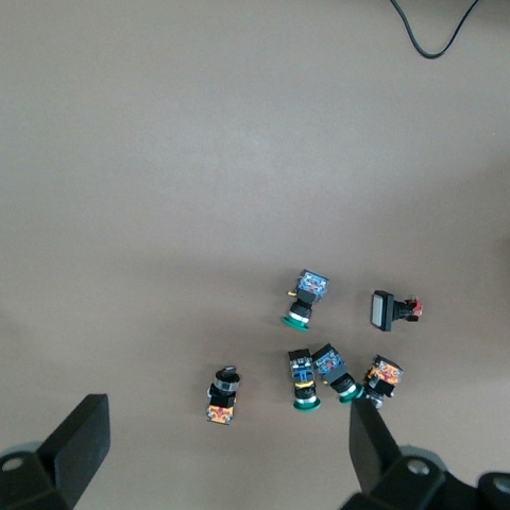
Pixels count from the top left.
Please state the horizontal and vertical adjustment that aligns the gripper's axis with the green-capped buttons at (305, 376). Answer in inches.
right by 2.9 inches; down by 5.8 inches
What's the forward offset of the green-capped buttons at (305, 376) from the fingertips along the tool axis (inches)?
14.7 inches
